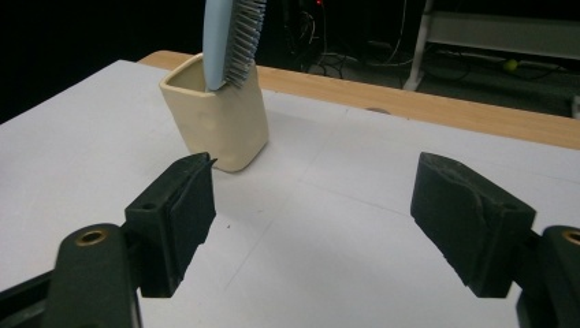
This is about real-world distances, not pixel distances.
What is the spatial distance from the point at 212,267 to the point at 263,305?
2.32 inches

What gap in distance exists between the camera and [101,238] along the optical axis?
6.3 cm

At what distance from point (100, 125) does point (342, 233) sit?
403 millimetres

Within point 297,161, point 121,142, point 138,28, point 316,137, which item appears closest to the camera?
point 297,161

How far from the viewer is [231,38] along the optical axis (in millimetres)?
228

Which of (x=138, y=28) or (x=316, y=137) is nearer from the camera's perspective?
(x=316, y=137)

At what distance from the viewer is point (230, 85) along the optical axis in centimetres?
27.3

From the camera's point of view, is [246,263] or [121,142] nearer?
[246,263]

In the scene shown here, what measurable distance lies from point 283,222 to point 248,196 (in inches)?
2.09

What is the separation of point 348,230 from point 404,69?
1692mm

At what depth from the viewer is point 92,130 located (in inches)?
17.55

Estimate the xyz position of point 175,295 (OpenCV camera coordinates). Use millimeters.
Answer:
(-95, 111, 248)

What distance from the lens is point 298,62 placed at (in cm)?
178.1

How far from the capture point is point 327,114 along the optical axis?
408 millimetres

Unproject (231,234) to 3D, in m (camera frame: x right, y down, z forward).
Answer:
(-0.055, 0.068, 0.286)

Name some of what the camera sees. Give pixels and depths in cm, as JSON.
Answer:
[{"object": "cup", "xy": [220, 119], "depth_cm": 28.6}, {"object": "brush", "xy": [230, 36], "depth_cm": 22.5}]

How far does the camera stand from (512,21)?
127.1 cm

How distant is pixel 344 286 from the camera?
238 mm
